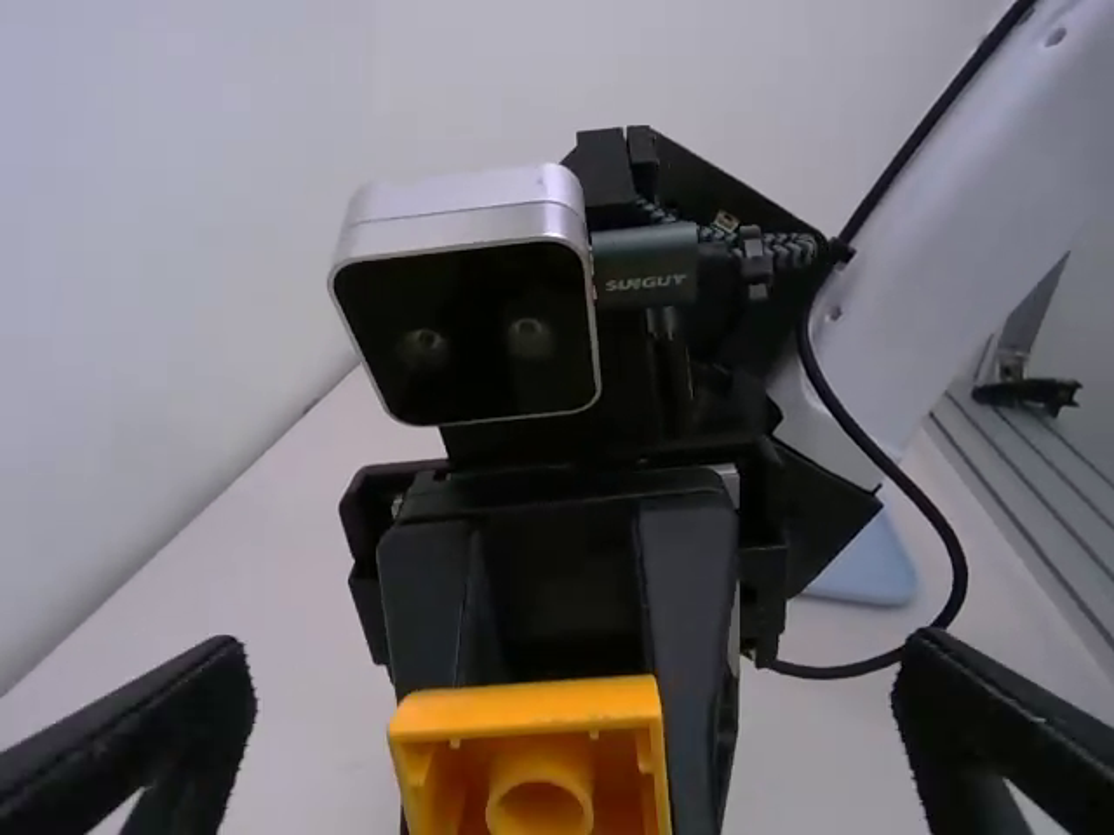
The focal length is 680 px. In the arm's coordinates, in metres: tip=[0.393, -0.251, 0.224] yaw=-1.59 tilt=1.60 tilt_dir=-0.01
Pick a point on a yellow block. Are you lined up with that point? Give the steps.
Yellow block: pixel (547, 757)
Spot straight below the gripper: (575, 679)
Offset right in the picture ≈ -0.003 m
Offset up in the picture ≈ -0.007 m
Picture right, in the arm's axes = (cos(yaw), sin(yaw)) = (cos(-1.59), sin(-1.59)) = (-0.019, -1.000)
Picture up, in the arm's axes = (-sin(yaw), cos(yaw)) = (1.000, -0.019)
Move = offset right × picture right + offset up × picture up = -0.003 × (-0.019, -1.000) + (-0.007) × (1.000, -0.019) = (-0.007, 0.003) m
New position = tip + move = (0.393, -0.251) + (-0.007, 0.003) = (0.386, -0.248) m
Length of the move = √((-0.007)² + 0.003²) = 0.008 m
Lined up (within 0.02 m)? 0.008 < 0.02, so yes
